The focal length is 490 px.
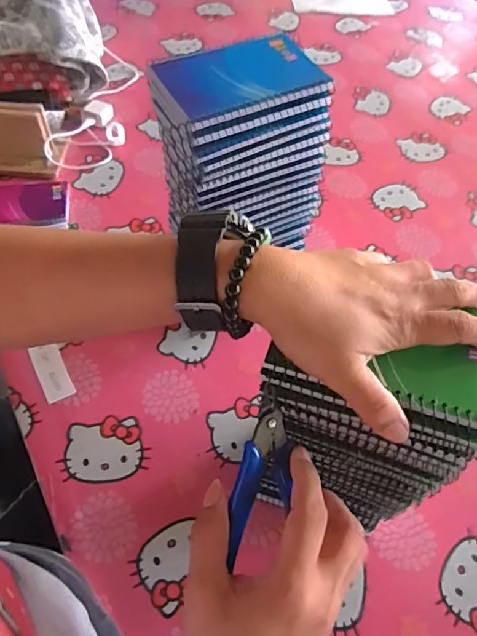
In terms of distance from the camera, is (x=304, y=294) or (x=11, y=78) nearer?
(x=304, y=294)

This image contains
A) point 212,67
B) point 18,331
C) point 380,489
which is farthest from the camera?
point 212,67

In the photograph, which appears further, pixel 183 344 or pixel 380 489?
pixel 183 344

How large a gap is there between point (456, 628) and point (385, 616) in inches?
2.61

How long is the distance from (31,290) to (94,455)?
28.9cm

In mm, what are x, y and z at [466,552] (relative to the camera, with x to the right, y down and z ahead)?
(230, 237, 464)

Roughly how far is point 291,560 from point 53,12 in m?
0.890

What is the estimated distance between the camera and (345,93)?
922 millimetres

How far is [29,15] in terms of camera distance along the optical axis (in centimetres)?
82.1

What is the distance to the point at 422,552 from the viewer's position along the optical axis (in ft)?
1.518

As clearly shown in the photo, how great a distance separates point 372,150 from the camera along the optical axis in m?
0.836

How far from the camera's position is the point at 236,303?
0.245 m

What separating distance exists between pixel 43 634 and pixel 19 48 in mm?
825

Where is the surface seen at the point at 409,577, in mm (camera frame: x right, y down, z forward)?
(166, 253, 447)

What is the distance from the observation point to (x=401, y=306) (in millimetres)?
266

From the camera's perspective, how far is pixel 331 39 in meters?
1.053

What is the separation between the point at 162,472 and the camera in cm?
50.1

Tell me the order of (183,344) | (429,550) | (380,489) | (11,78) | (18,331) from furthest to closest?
(11,78) > (183,344) > (429,550) > (380,489) > (18,331)

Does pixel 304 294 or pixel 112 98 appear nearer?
pixel 304 294

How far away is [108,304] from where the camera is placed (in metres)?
0.270

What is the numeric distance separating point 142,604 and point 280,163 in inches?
16.69

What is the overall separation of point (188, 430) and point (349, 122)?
0.630 metres

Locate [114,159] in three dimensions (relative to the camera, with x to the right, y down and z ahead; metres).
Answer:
(-0.191, -0.242, 0.783)
